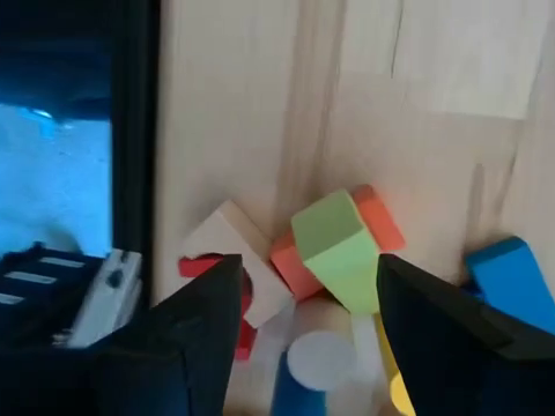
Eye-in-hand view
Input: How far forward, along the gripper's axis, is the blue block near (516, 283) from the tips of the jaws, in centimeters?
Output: 7.2 cm
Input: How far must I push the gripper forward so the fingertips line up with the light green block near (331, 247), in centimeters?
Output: 5.5 cm
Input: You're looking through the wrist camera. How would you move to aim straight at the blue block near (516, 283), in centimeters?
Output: Right by 11.4 cm, down by 5.0 cm
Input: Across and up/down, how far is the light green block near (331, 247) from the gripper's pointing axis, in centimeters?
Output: Right by 1.3 cm, down by 2.0 cm
